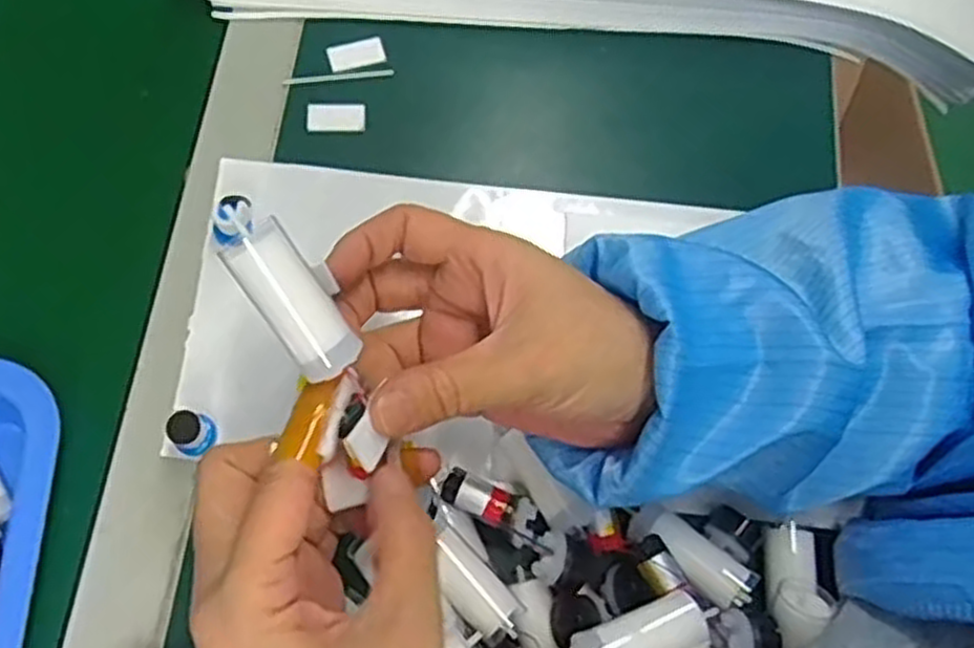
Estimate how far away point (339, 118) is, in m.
0.420
